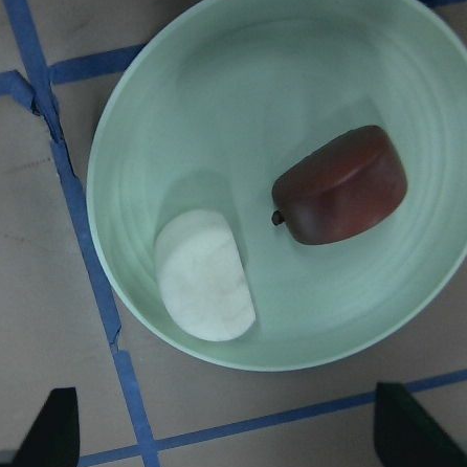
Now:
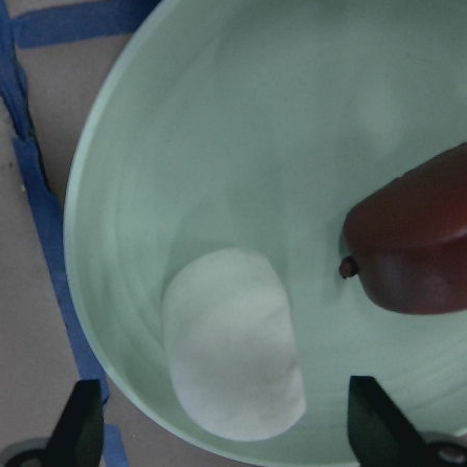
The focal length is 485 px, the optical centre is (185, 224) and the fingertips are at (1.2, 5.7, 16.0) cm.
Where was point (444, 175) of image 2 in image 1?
[332, 150]
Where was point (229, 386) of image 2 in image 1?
[198, 296]
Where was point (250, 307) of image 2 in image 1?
[208, 241]
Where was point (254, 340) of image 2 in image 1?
[213, 263]
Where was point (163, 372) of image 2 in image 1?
[158, 301]
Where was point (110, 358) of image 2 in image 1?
[119, 284]
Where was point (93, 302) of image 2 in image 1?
[107, 246]
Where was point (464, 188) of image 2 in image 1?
[341, 156]
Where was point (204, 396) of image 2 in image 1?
[182, 303]
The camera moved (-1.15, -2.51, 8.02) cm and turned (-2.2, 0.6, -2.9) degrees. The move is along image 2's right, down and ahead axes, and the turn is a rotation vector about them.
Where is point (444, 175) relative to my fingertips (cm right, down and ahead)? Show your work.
Match in image 1: (332, 150)
Lens distortion: small
Corrected for the turn = (332, 150) rotated by (2.2, -0.6, 2.9) degrees = (331, 139)
Parallax in x = 331 - 444 = -113 px
Pixels from centre = 331 - 185 = 146 px
Depth = (focal length * move right - pixels from centre * move ahead) / parallax = (485 * (-1.15) - 146 * 8.02) / (-113) = (-557.75 - 1170.92) / (-113) = -1728.67 / (-113) = 15.3 cm
Right of the camera = (x - centre x) * depth / focal length = (444 - 185) * 15.3 / 485 = 8.2 cm
Down from the camera = (y - centre y) * depth / focal length = (175 - 224) * 15.3 / 485 = -1.5 cm
From the fingertips = (right, down, depth) - fingertips = (8.2, -1.5, 15.3) - (1.2, 5.7, 16.0) = (7.0, -7.2, -0.7) cm
Between the fingers? no
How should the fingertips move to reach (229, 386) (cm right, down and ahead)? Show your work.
Match in image 1: (198, 296)
Lens distortion: small
Corrected for the turn = (198, 296) rotated by (2.2, -0.6, 2.9) degrees = (190, 277)
Parallax in y = 277 - 386 = -109 px
Pixels from centre = 277 - 224 = 53 px
Depth = (focal length * move down - pixels from centre * move ahead) / parallax = (485 * (-2.51) - 53 * 8.02) / (-109) = (-1217.35 - 425.06) / (-109) = -1642.41 / (-109) = 15.1 cm
Right of the camera = (x - centre x) * depth / focal length = (229 - 185) * 15.1 / 485 = 1.4 cm
Down from the camera = (y - centre y) * depth / focal length = (386 - 224) * 15.1 / 485 = 5.0 cm
From the fingertips = (right, down, depth) - fingertips = (1.4, 5.0, 15.1) - (1.2, 5.7, 16.0) = (0.2, -0.7, -0.9) cm
Between the fingers? yes
